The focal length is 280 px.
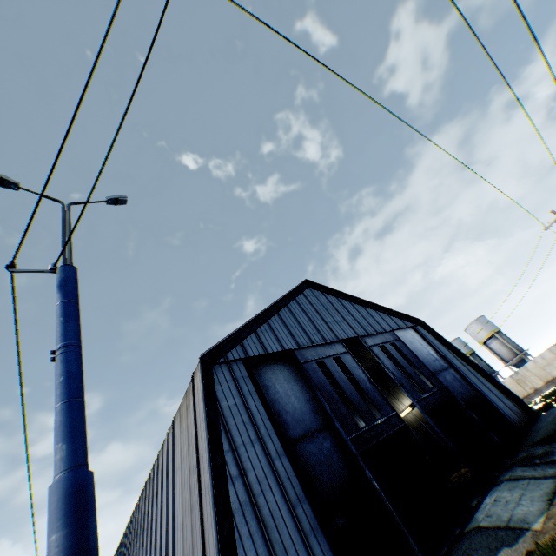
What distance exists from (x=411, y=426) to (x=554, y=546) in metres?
23.9

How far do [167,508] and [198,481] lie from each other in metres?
5.86

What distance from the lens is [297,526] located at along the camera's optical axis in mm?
9922

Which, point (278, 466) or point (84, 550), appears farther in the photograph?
point (278, 466)

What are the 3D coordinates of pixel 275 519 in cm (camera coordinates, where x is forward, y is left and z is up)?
(979, 8, -852)

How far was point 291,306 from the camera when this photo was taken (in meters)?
20.7

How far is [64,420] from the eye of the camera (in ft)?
8.00

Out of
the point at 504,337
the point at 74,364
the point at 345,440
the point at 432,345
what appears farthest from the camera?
the point at 504,337

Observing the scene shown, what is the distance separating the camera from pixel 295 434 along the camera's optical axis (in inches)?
520

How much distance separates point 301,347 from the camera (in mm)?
17203

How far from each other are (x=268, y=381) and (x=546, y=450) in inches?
629

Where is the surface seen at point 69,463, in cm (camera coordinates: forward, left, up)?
(223, 167, -149)

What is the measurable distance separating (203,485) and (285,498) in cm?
310

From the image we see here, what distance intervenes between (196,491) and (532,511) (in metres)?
13.4

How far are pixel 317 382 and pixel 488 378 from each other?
1904 centimetres

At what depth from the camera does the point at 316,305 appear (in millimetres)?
22266

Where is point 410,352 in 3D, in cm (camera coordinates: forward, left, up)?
(2234, -1065, -597)

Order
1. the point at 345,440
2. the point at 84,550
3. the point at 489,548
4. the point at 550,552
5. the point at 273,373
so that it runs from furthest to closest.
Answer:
the point at 273,373 → the point at 345,440 → the point at 489,548 → the point at 550,552 → the point at 84,550

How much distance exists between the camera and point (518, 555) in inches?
354

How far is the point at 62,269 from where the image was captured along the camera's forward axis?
12.2ft

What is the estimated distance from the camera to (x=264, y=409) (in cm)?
1301

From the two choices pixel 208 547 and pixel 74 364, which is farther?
pixel 208 547
